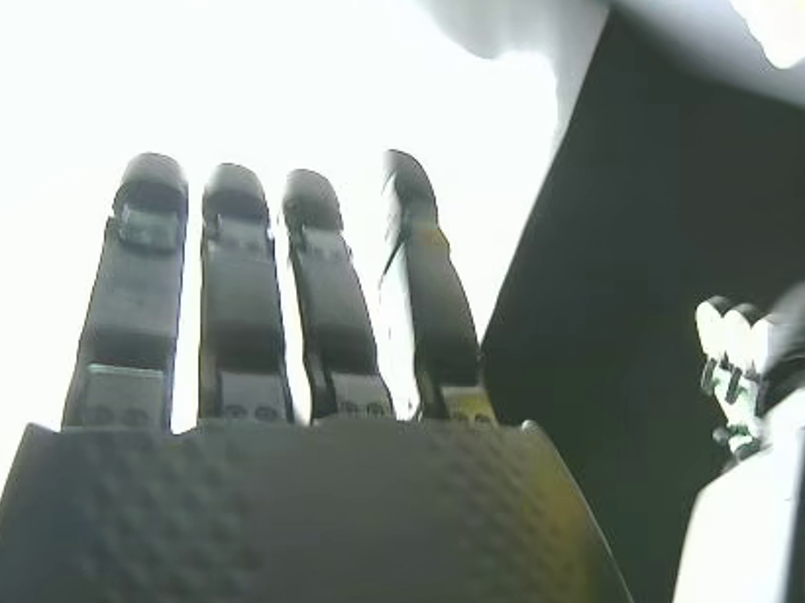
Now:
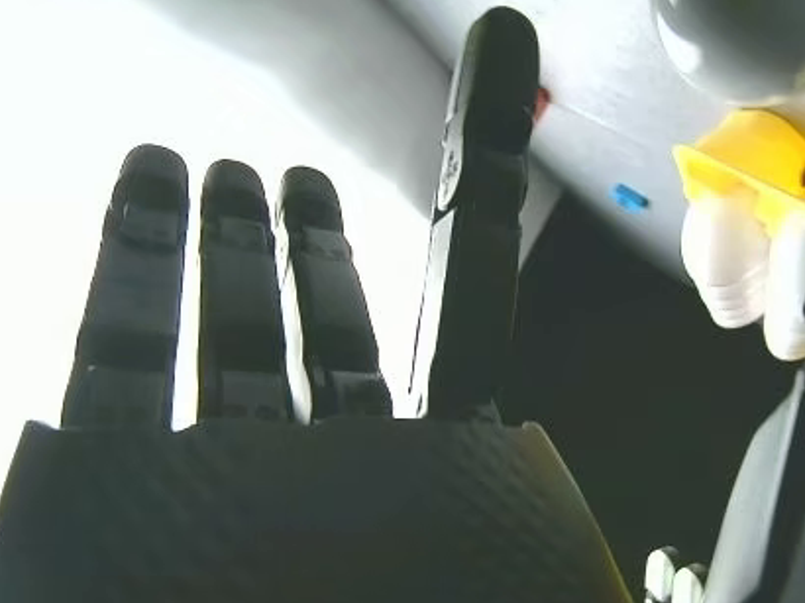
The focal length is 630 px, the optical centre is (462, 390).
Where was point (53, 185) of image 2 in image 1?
[28, 62]
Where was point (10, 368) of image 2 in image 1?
[33, 254]
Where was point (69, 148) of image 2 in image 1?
[34, 21]
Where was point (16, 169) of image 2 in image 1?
out of view
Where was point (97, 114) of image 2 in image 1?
out of view
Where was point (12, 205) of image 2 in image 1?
out of view
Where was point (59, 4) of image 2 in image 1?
out of view
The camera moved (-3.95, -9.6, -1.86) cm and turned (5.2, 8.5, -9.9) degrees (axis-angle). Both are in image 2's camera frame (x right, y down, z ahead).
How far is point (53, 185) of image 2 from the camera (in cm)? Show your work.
In image 1: (28, 62)
Lens distortion: too large to triangulate
Estimated depth ≈ 37.1 cm
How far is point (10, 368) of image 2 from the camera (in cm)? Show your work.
In image 1: (33, 254)
Lens distortion: too large to triangulate
Estimated depth ≈ 39.3 cm
